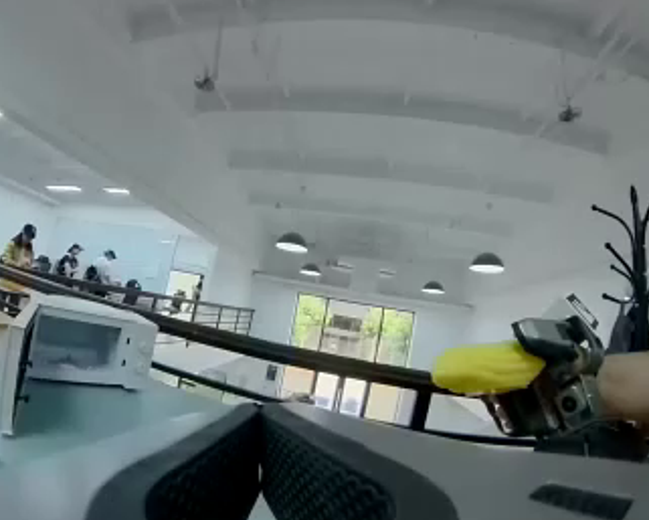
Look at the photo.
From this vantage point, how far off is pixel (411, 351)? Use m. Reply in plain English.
The distance between the lens and pixel (411, 351) is 6.92 meters.

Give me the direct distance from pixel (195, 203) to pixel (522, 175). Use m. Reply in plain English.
The actual distance between pixel (195, 203) and pixel (522, 175) is close to 5.11 meters.

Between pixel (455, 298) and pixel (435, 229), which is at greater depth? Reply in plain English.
Given pixel (455, 298) and pixel (435, 229), the farther one from the lens is pixel (455, 298).

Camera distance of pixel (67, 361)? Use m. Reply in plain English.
The camera's distance to pixel (67, 361) comes out to 0.79 meters.

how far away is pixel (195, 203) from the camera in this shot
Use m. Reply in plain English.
The photo places pixel (195, 203) at a depth of 4.58 meters.

